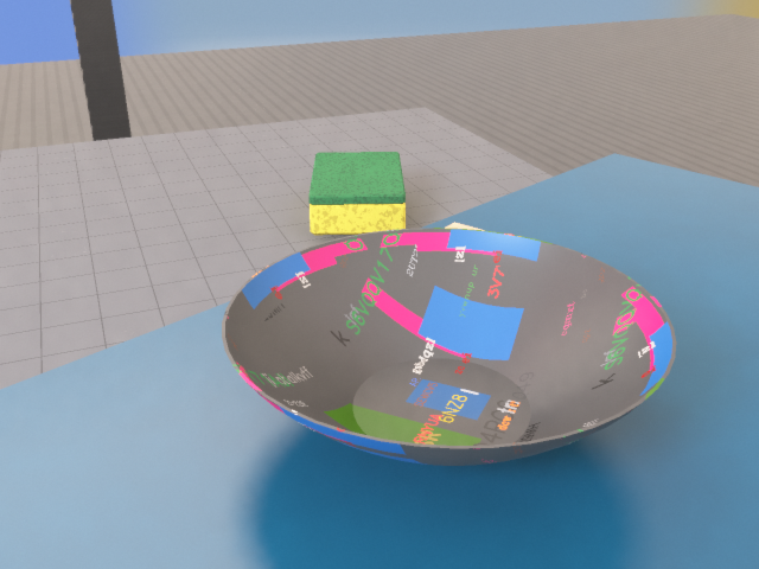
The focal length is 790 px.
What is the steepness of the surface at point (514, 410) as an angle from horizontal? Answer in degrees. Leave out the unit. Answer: 0
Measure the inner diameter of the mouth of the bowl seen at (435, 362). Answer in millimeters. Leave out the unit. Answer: 158
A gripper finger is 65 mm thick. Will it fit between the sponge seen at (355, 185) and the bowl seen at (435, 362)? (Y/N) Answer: Y
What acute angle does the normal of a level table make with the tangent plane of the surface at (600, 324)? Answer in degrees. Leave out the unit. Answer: 46
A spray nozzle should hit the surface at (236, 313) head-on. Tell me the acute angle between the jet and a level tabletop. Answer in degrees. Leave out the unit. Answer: 32
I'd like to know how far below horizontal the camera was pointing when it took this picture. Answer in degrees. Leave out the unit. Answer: 26
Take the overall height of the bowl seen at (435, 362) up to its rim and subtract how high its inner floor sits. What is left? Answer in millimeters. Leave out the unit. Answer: 41
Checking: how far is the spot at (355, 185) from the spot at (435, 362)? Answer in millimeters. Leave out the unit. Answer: 167
